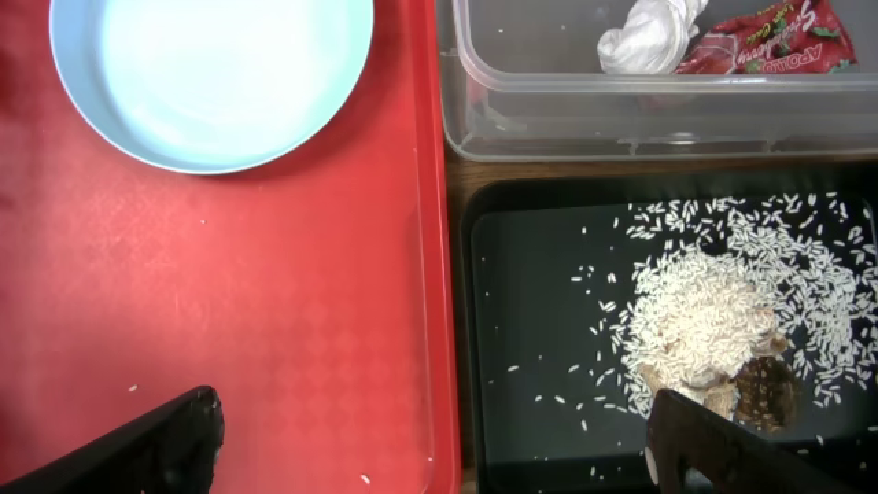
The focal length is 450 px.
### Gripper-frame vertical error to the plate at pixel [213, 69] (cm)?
5.7 cm up

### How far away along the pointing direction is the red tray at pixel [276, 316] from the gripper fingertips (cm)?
14.5 cm

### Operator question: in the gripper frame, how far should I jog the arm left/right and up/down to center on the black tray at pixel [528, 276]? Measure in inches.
2.1 in right, 2.2 in down

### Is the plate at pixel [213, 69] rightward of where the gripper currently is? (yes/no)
No

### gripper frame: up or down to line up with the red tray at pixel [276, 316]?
Down

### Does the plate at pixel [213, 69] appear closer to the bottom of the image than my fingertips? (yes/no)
No

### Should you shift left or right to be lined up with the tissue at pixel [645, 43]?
Right

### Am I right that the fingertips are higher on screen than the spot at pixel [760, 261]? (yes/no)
No

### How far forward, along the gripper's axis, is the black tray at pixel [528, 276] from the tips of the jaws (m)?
0.161 m

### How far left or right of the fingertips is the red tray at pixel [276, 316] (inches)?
3.7 in left

